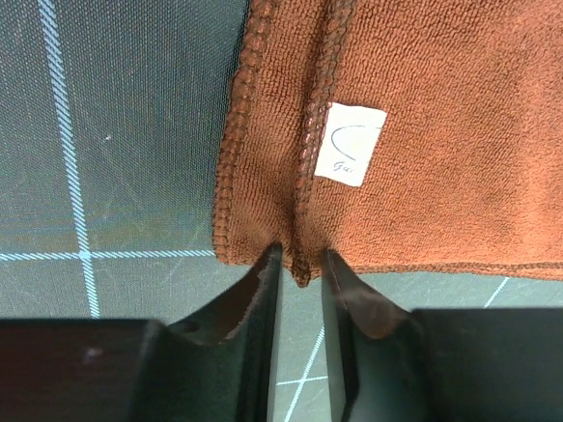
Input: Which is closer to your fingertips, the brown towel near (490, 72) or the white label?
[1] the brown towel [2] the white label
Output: [2]
